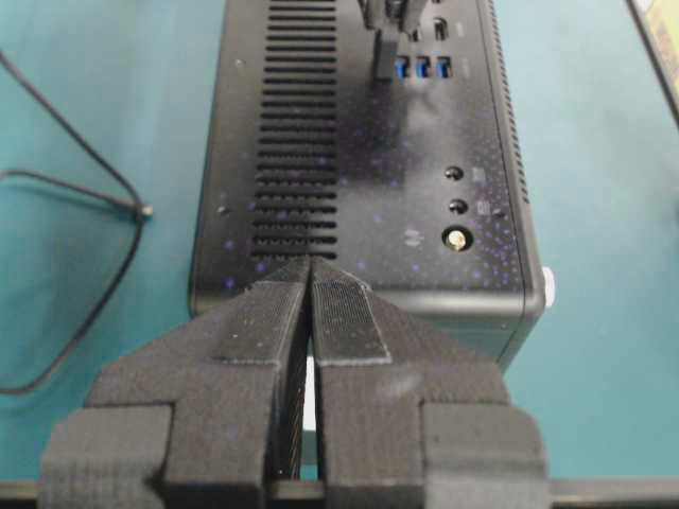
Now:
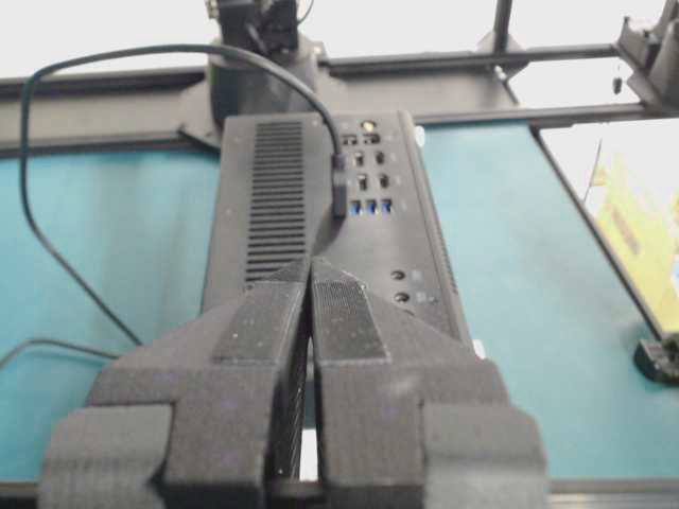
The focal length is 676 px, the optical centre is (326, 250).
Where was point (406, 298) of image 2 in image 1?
[464, 207]
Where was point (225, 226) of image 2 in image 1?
[232, 84]
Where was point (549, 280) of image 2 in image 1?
[602, 134]
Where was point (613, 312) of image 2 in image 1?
[671, 178]
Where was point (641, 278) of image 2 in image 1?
out of view
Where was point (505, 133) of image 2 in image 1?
out of view
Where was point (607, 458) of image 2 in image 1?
[643, 349]
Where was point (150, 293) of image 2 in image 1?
[144, 121]
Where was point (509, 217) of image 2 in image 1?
[565, 51]
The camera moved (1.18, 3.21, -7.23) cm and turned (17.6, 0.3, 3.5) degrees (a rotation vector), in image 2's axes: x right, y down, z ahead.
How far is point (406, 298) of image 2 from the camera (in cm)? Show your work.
In image 1: (464, 207)
Lens distortion: small
Corrected for the turn = (464, 207) rotated by (-17.6, -0.3, -3.5) degrees = (467, 409)
Parallax in y = 409 - 298 = 111 px
Pixels from centre = 409 - 250 = 159 px
Depth = (focal length * move down - pixels from centre * move ahead) / parallax = (676 * 3.21 - 159 * (-7.23)) / 111 = (2169.96 - (-1149.57)) / 111 = 3319.53 / 111 = 29.9 cm
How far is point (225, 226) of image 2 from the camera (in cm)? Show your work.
In image 1: (232, 84)
Lens distortion: small
Corrected for the turn = (232, 84) rotated by (-17.6, -0.3, -3.5) degrees = (227, 301)
Parallax in y = 301 - 226 = 75 px
Pixels from centre = 301 - 250 = 51 px
Depth = (focal length * move down - pixels from centre * move ahead) / parallax = (676 * 3.21 - 51 * (-7.23)) / 75 = (2169.96 - (-368.73)) / 75 = 2538.69 / 75 = 33.8 cm
